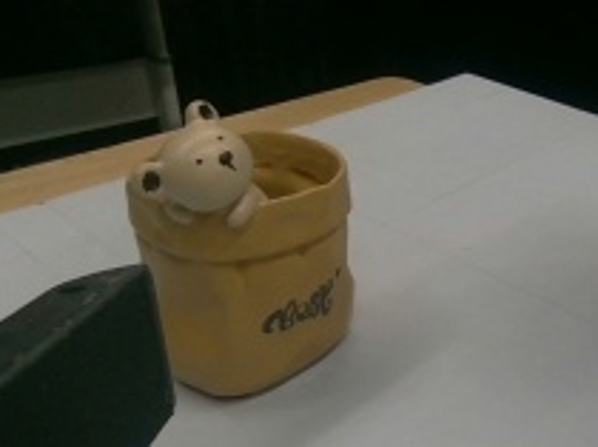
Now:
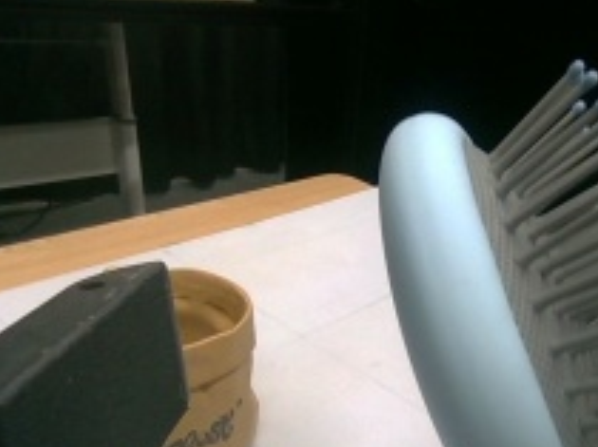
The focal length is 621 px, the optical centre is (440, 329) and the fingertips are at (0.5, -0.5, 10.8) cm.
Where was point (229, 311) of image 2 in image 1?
[317, 176]
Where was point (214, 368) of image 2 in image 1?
[313, 226]
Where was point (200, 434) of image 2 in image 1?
[300, 304]
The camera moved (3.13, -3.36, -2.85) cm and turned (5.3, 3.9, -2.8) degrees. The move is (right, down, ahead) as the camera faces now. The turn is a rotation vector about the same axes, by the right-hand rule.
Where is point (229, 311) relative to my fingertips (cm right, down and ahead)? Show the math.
Same point in image 1: (317, 176)
Lens distortion: small
Without the rotation = (317, 176) rotated by (-5.3, -3.9, 2.8) degrees = (281, 227)
Parallax in y = 227 - 311 = -84 px
Pixels from centre = 227 - 329 = -102 px
Depth = (focal length * move down - pixels from centre * move ahead) / parallax = (621 * (-3.36) - (-102) * (-2.85)) / (-84) = (-2086.56 - 290.7) / (-84) = -2377.26 / (-84) = 28.3 cm
Right of the camera = (x - centre x) * depth / focal length = (229 - 440) * 28.3 / 621 = -9.6 cm
Down from the camera = (y - centre y) * depth / focal length = (311 - 329) * 28.3 / 621 = -0.8 cm
Offset = (right, down, depth) - fingertips = (-9.6, -0.8, 28.3) - (0.5, -0.5, 10.8) = (-10.1, -0.3, 17.5) cm
Would the fingertips close on that exact spot? no
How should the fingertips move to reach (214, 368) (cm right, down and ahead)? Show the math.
Same point in image 1: (313, 226)
Lens distortion: small
Without the rotation = (313, 226) rotated by (-5.3, -3.9, 2.8) degrees = (274, 276)
Parallax in y = 276 - 368 = -92 px
Pixels from centre = 276 - 329 = -53 px
Depth = (focal length * move down - pixels from centre * move ahead) / parallax = (621 * (-3.36) - (-53) * (-2.85)) / (-92) = (-2086.56 - 151.05) / (-92) = -2237.61 / (-92) = 24.3 cm
Right of the camera = (x - centre x) * depth / focal length = (214 - 440) * 24.3 / 621 = -8.8 cm
Down from the camera = (y - centre y) * depth / focal length = (368 - 329) * 24.3 / 621 = 1.5 cm
Offset = (right, down, depth) - fingertips = (-8.8, 1.5, 24.3) - (0.5, -0.5, 10.8) = (-9.3, 2.0, 13.5) cm
Would the fingertips close on that exact spot? no
